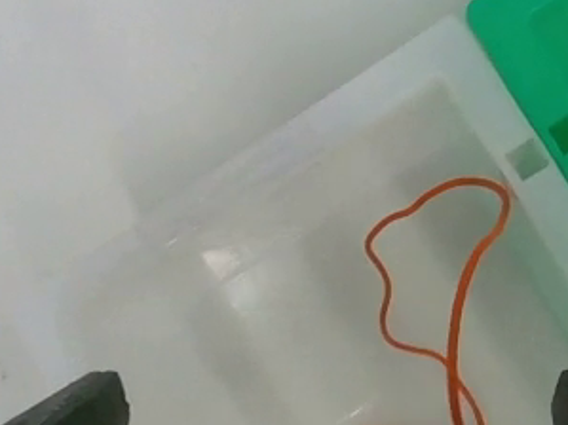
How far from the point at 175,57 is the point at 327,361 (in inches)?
4.27

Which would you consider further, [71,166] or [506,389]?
[71,166]

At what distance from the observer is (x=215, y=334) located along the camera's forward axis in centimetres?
25.9

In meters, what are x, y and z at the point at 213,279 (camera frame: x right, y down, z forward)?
(-0.022, 0.022, 0.260)

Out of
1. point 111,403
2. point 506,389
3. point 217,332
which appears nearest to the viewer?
point 111,403

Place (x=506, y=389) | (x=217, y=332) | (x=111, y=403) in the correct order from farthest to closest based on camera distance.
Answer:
(x=217, y=332)
(x=506, y=389)
(x=111, y=403)

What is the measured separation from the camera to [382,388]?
0.805ft

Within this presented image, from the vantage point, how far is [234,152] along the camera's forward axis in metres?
0.264

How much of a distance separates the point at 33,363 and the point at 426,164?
143 millimetres

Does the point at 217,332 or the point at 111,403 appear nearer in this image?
the point at 111,403

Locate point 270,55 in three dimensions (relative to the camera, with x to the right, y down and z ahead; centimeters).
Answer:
(-0.3, -4.9, 26.5)

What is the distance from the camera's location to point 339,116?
0.180m

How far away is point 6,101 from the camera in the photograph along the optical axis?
28.3cm

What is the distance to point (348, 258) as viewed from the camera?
0.251 metres

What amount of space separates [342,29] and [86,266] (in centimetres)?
11.2

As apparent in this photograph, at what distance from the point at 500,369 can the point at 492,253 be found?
0.035 m

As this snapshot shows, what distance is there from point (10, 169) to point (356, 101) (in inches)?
5.75

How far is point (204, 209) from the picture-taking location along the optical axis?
0.263 meters

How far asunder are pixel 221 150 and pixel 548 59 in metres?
0.122

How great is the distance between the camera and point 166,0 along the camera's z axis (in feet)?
0.899

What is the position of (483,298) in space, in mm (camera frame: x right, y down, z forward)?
(60, 26, 241)

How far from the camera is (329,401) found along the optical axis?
24.9cm
